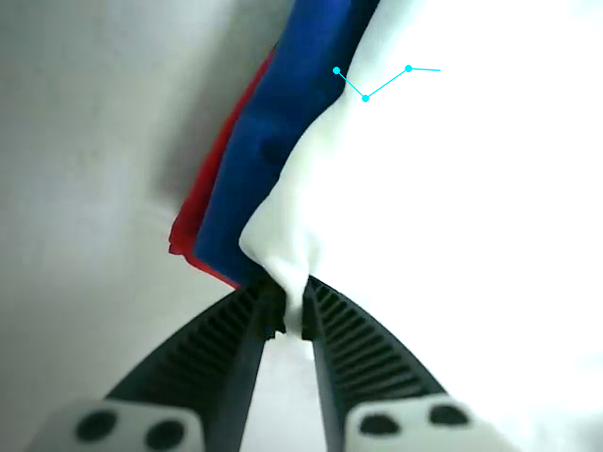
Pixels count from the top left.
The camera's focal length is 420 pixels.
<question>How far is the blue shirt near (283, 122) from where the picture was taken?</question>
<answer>It's about 13.1 centimetres away.</answer>
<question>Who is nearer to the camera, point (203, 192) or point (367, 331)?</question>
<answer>Pretty sure it's point (367, 331).</answer>
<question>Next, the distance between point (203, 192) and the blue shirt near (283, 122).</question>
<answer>They're about 3.4 centimetres apart.</answer>
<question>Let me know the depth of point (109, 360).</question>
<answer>Roughly 17.0 centimetres.</answer>
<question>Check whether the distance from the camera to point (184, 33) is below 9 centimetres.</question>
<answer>No</answer>
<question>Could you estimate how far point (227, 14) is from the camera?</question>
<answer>I'd say 15.4 centimetres.</answer>
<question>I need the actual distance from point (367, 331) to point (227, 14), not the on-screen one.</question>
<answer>12.2 centimetres</answer>
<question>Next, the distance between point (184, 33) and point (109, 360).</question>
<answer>12.8 centimetres</answer>
